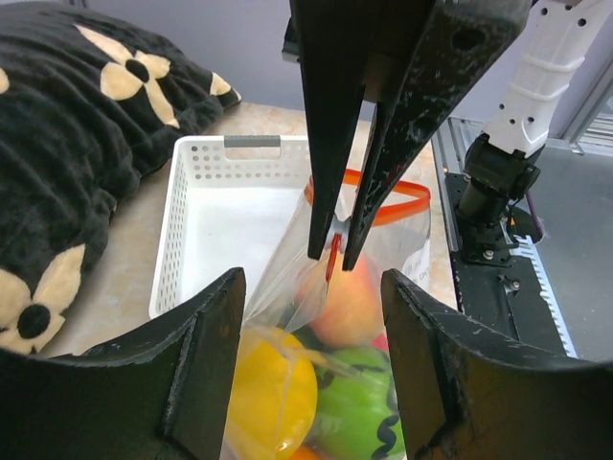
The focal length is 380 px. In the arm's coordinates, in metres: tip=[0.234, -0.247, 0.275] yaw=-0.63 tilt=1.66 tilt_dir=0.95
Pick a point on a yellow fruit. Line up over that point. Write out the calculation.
Yellow fruit: at (273, 398)
Spot straight below the gripper: (309, 396)
Error right in the picture: about -0.021 m
Error up in the picture: about -0.005 m
Picture right, in the arm's axes = (cos(yaw), sin(yaw)) = (cos(-0.63), sin(-0.63)) = (0.808, -0.589)
Picture up, in the arm's axes = (-sin(yaw), cos(yaw)) = (0.589, 0.808)
Move = error right * picture right + error up * picture up = -0.021 * (0.808, -0.589) + (-0.005) * (0.589, 0.808) = (-0.020, 0.008) m
Goal = tip + move = (0.234, -0.247) + (-0.020, 0.008) = (0.214, -0.239) m
Distance to move = sqrt((-0.020)^2 + 0.008^2) = 0.022 m
Lined up before moving (within 0.02 m)? 0.022 >= 0.02, so no
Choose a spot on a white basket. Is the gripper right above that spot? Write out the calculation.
White basket: at (231, 201)
Spot straight below the gripper: (309, 396)
Error right in the picture: about -0.119 m
Error up in the picture: about 0.330 m
Picture right, in the arm's axes = (cos(yaw), sin(yaw)) = (cos(-0.63), sin(-0.63)) = (0.808, -0.589)
Picture up, in the arm's axes = (-sin(yaw), cos(yaw)) = (0.589, 0.808)
Move = error right * picture right + error up * picture up = -0.119 * (0.808, -0.589) + 0.330 * (0.589, 0.808) = (0.098, 0.337) m
Goal = tip + move = (0.234, -0.247) + (0.098, 0.337) = (0.332, 0.090) m
Distance to move = sqrt(0.098^2 + 0.337^2) = 0.351 m
Lined up (within 0.02 m)? 0.351 >= 0.02, so no
